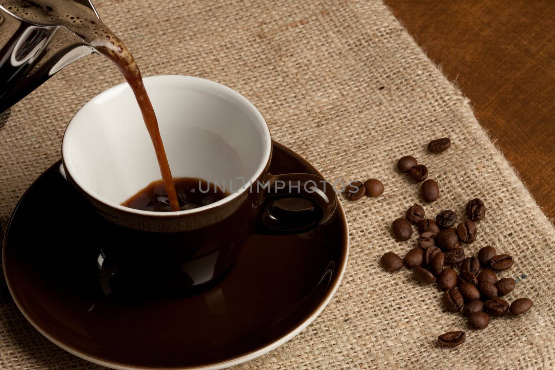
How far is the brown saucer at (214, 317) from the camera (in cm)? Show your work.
Opposite edges: (2, 250), (332, 298)
Physical span ≈ 14.4 cm
Apparent span = √((332 − 2)² + (298 − 250)²) = 333 px
Focal length ≈ 1550 px
Distance = focal length × physical span ÷ apparent span = 1550 × 14.4 ÷ 333 = 67.0 cm
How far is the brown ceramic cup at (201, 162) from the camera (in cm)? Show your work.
Opposite edges: (109, 286), (336, 192)
Physical span ≈ 10.6 cm
Apparent span = √((336 − 109)² + (286 − 192)²) = 246 px
Distance = focal length × physical span ÷ apparent span = 1550 × 10.6 ÷ 246 = 66.8 cm
